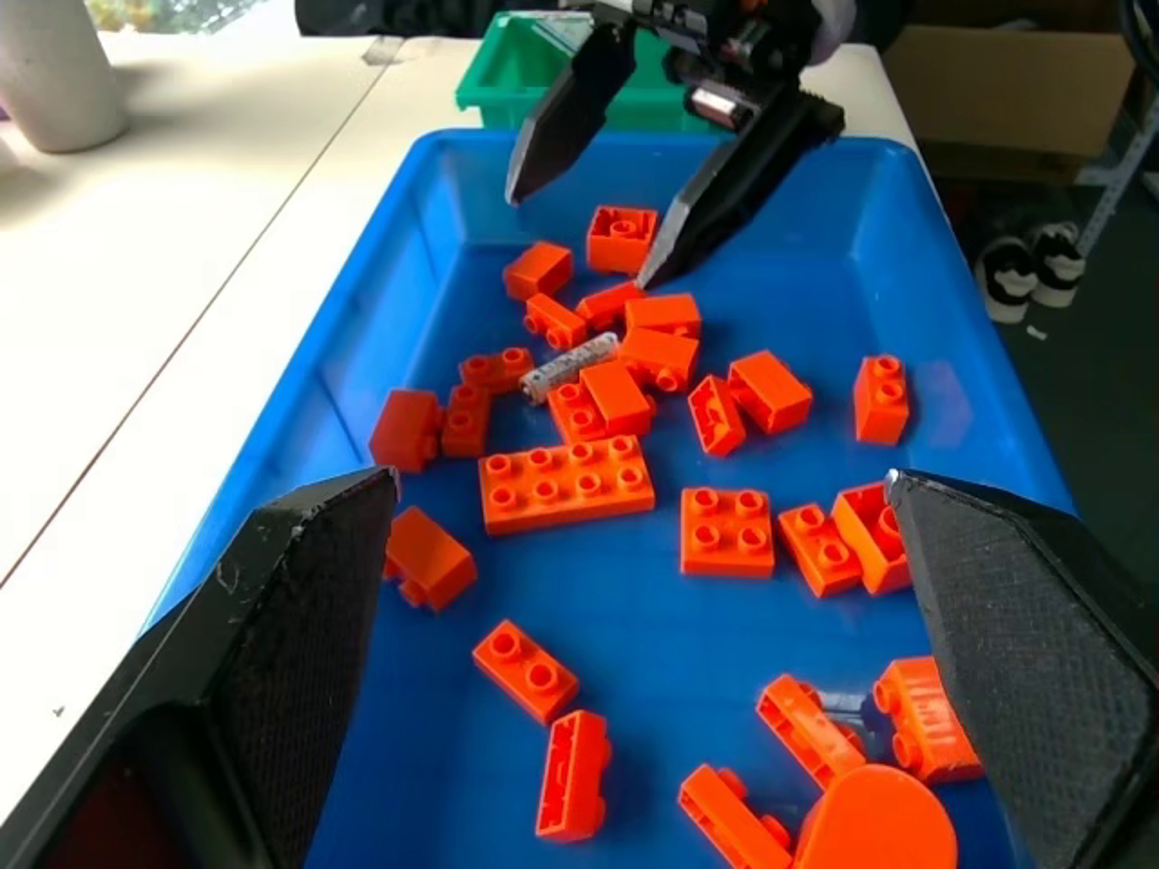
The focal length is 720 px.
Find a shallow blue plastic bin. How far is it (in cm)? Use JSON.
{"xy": [846, 270], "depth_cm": 34.7}
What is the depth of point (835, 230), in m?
0.352
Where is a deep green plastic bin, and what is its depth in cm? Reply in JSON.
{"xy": [517, 64], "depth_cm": 42.5}
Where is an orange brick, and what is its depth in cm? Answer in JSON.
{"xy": [509, 656], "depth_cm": 20.8}
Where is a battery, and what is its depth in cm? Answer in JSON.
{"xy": [602, 348], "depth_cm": 29.6}
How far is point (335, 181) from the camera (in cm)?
44.1
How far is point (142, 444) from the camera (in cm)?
29.4
